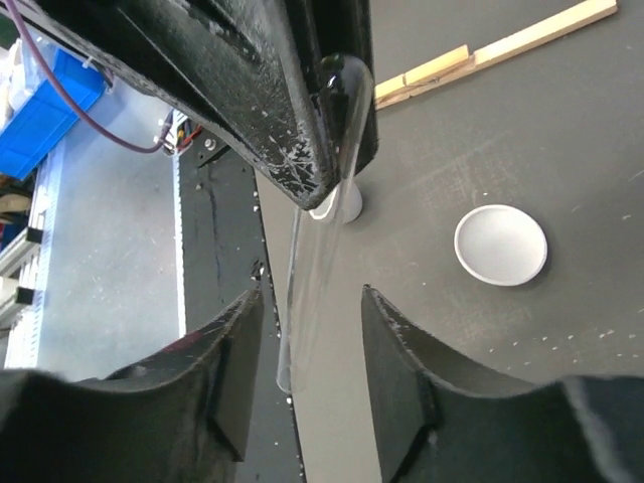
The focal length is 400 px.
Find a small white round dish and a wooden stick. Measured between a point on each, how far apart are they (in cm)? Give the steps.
Small white round dish: pixel (499, 242), depth ~ 24.2 cm
Wooden stick: pixel (537, 37), depth ~ 26.5 cm
Difference in the image plane ~ 14.4 cm
Depth difference = 26.5 - 24.2 = 2.3 cm
Straight-line distance = sqrt(difference in the image plane**2 + depth difference**2) = sqrt(14.4**2 + 2.3**2) = 14.6 cm
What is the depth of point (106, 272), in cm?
53.6
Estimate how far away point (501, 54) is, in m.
0.28
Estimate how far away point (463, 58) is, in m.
0.28
